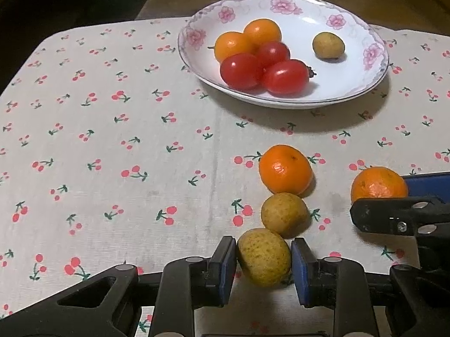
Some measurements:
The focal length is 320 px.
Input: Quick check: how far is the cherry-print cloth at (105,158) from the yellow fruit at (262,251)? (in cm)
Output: 14.4
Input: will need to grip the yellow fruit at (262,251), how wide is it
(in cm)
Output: 2.8
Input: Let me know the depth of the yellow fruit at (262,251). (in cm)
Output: 14.4
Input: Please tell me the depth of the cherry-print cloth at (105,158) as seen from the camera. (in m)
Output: 0.215
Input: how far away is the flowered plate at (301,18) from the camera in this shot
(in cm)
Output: 32.0
